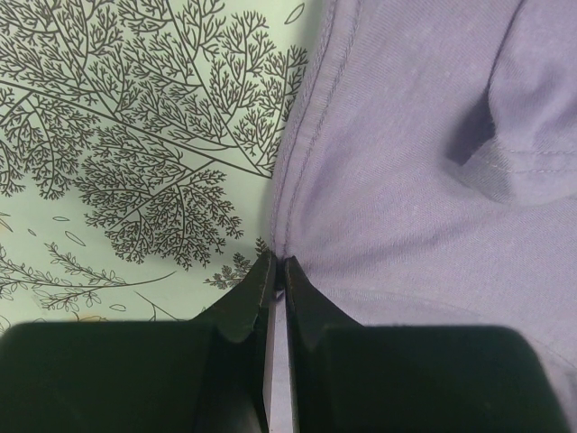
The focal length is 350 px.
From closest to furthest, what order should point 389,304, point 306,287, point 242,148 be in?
point 306,287 → point 242,148 → point 389,304

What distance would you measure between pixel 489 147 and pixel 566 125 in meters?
0.028

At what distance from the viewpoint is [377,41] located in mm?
109

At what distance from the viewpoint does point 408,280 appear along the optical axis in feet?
0.528

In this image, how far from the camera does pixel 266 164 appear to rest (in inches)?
5.10

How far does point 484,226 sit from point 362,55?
0.295 ft

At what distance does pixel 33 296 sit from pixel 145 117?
10.0cm

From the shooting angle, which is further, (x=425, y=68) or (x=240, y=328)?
(x=425, y=68)

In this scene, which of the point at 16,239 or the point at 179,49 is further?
the point at 16,239

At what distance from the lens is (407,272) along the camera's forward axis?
15.8 centimetres

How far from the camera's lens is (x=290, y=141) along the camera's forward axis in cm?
12.4

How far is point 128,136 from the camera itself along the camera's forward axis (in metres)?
0.122

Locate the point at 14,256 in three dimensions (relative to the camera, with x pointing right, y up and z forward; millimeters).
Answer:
(-110, -15, 144)

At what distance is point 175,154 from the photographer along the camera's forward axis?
0.126m

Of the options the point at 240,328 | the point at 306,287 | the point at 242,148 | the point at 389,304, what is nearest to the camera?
the point at 240,328

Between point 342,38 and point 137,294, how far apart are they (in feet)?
0.431

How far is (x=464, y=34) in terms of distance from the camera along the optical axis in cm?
10.8

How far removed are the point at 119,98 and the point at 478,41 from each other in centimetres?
11.6

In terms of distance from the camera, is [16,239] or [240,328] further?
[16,239]

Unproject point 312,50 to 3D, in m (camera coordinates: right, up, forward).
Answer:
(0.010, 0.054, 0.111)

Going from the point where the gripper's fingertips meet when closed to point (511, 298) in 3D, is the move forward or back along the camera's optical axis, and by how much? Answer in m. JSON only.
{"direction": "forward", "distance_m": 0.022}

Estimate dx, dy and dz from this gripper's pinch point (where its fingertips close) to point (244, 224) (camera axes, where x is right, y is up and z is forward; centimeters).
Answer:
(-1.3, 1.6, -0.8)

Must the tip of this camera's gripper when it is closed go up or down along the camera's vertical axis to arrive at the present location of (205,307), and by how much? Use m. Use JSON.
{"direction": "down", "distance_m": 0.022}

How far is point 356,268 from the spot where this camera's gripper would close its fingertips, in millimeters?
35

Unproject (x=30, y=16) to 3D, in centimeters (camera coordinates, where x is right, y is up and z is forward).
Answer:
(-7.4, 5.9, 10.2)

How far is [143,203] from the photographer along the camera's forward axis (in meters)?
0.135
